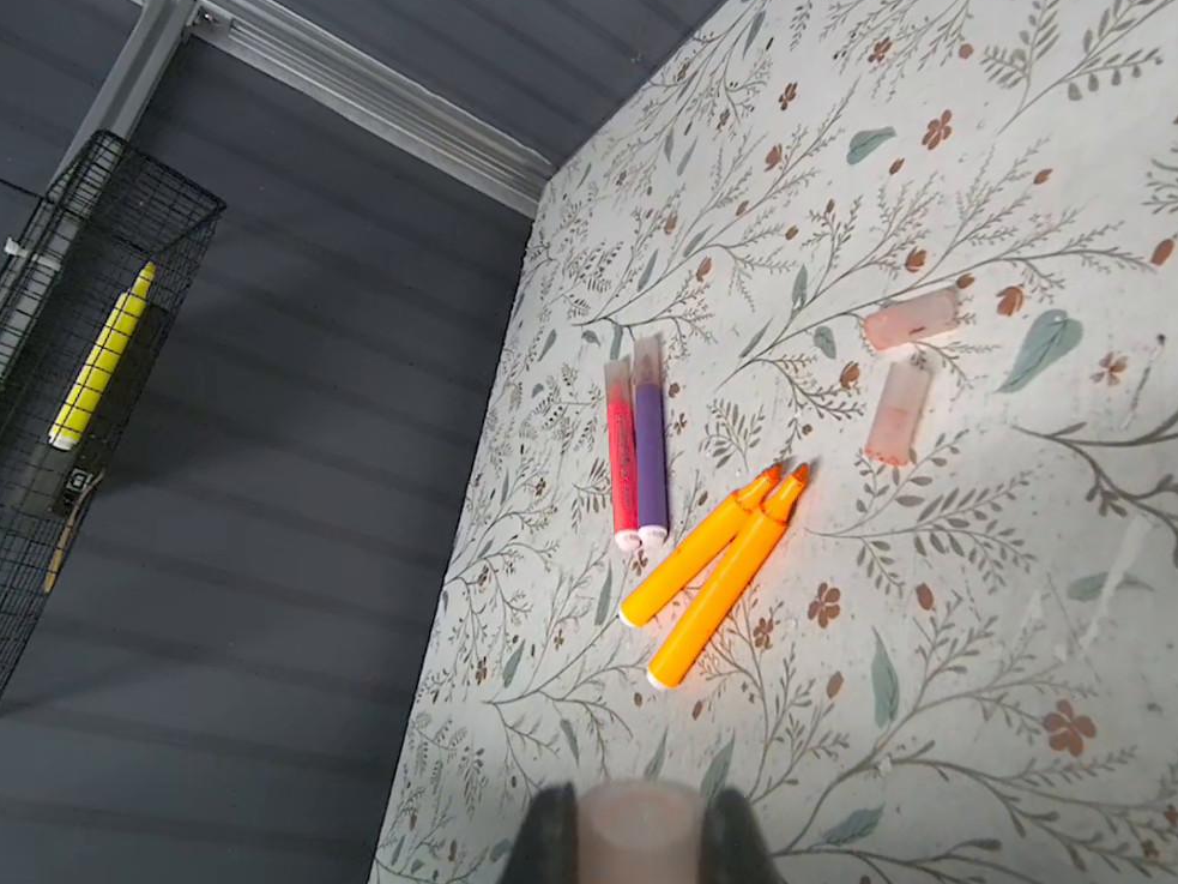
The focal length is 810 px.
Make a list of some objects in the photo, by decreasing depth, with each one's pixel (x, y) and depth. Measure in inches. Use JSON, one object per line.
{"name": "red marker", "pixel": [618, 383], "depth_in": 20.5}
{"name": "yellow marker", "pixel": [73, 418], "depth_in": 19.3}
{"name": "purple marker", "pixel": [653, 500], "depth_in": 17.2}
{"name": "yellow marker", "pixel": [719, 528], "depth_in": 14.8}
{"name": "yellow marker", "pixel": [672, 661], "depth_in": 14.5}
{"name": "pink eraser", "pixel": [935, 312], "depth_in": 12.3}
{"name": "pink eraser", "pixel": [906, 386], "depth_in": 12.2}

